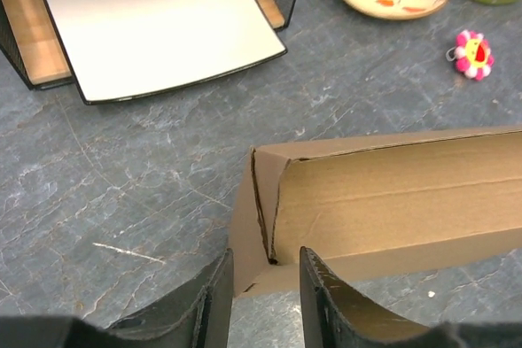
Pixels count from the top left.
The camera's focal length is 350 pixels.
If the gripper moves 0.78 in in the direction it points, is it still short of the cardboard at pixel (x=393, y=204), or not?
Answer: Yes.
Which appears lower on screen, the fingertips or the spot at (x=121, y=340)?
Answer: The spot at (x=121, y=340).
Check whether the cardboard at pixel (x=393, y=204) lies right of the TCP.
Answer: Yes.
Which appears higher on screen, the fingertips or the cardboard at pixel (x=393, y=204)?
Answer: The cardboard at pixel (x=393, y=204).
